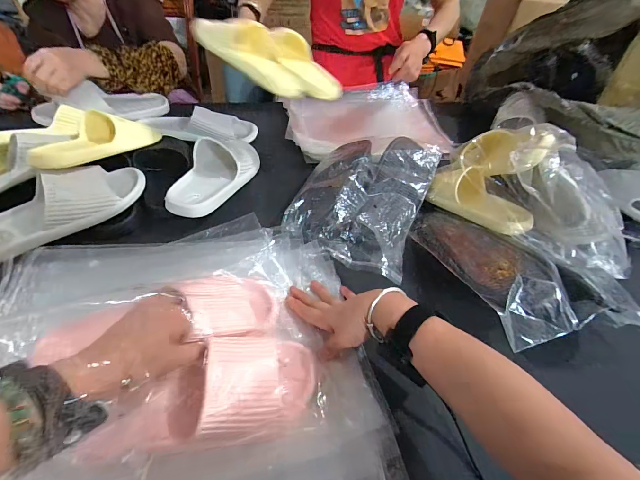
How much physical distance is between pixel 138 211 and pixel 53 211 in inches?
4.52

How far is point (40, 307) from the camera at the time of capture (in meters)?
0.410

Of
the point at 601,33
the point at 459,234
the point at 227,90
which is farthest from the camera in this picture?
the point at 227,90

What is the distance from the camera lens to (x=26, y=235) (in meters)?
0.510

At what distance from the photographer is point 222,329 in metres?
0.358

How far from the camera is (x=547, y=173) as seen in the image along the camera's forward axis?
47.8 centimetres

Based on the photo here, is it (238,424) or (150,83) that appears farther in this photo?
(150,83)

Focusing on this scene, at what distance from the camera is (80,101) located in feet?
2.366

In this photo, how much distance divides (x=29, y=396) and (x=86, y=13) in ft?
3.627

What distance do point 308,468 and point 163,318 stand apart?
217mm

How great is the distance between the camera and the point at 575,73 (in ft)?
2.633

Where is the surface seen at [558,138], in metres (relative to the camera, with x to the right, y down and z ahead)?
(0.378, -0.160, 0.481)

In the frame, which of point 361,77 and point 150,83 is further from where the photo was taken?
point 361,77

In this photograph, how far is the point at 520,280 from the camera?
0.409m

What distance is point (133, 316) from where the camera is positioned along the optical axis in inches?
12.40

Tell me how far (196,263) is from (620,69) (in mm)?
1034

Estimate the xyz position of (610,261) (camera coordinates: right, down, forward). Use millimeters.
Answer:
(441, 32, 456)

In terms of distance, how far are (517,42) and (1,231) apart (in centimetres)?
126.0

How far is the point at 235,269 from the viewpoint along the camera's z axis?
1.596 ft

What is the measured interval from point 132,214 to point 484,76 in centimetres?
106.5

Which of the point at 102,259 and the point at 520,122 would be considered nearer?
the point at 102,259

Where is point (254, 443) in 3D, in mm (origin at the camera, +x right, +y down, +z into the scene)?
(-66, 208, 315)

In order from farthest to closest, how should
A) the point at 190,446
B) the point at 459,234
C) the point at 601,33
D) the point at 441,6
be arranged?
the point at 441,6 > the point at 601,33 > the point at 459,234 > the point at 190,446
